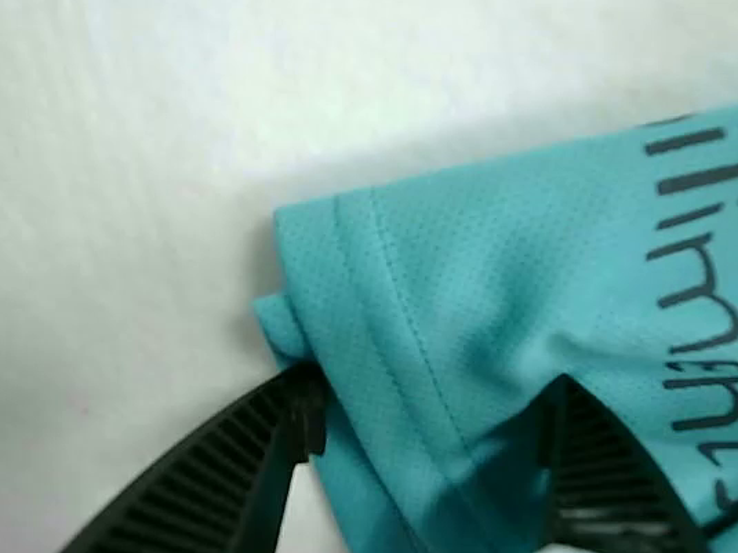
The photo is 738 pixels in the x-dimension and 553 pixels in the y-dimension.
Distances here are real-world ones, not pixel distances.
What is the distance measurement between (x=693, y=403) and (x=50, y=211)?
13.7 cm

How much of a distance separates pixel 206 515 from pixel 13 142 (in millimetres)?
80

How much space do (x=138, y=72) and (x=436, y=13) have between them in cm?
5.6

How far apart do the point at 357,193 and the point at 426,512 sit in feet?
0.210

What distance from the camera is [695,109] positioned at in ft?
0.404

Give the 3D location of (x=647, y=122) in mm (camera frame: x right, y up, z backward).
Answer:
(54, 30, -123)

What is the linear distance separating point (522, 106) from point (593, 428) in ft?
0.200

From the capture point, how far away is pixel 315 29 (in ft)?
0.378

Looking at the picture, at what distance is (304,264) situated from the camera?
114mm

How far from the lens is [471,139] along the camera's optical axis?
4.81 inches

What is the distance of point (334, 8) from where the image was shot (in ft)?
0.375

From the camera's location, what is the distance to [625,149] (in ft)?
0.382

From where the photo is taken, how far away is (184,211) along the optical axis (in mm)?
122

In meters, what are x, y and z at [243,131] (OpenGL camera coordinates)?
(-0.024, 0.028, -0.119)

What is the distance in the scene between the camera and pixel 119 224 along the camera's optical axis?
12.3 cm

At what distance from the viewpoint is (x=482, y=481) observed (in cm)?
12.3

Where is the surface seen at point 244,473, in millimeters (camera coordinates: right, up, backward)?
(-19, -30, -93)

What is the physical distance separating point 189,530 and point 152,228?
6.2 cm
